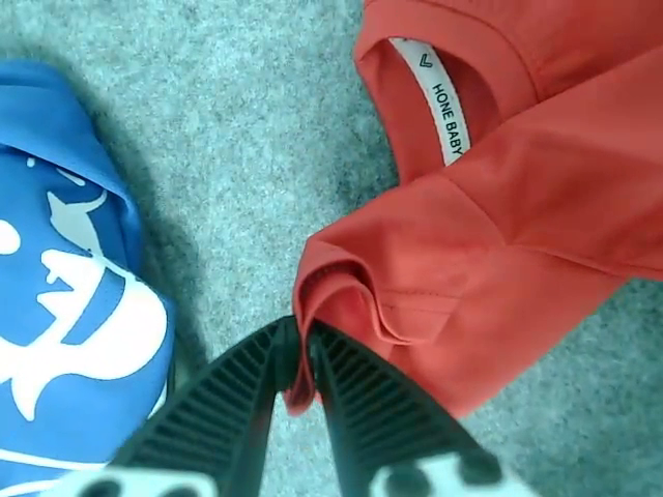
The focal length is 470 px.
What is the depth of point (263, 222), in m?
0.193
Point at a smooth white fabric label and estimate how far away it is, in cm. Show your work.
Pixel: (420, 56)
Endpoints: (411, 40), (462, 154)
Span in pixels = √((462 - 411)² + (154 - 40)²) = 125 px
Real span ≈ 4.3 cm
Distance from the camera = focal length · real span / span in pixels = 470 · 4.3 / 125 = 16.2 cm
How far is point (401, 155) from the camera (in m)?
0.169
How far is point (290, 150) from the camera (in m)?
0.186
